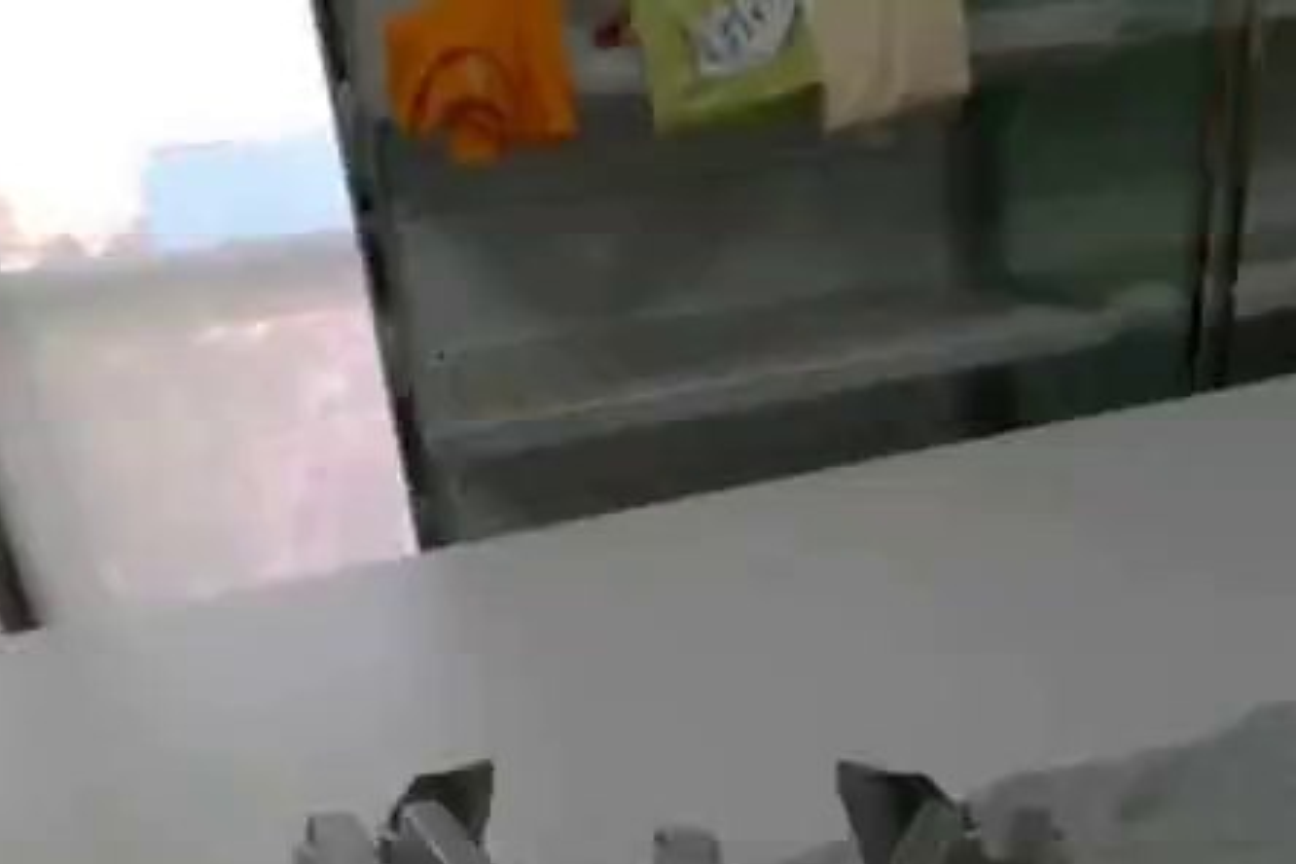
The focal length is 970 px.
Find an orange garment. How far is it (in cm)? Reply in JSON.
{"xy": [480, 83], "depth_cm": 95.6}
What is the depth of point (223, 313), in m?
1.529
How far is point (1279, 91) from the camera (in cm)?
161.9
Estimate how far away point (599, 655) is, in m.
0.418
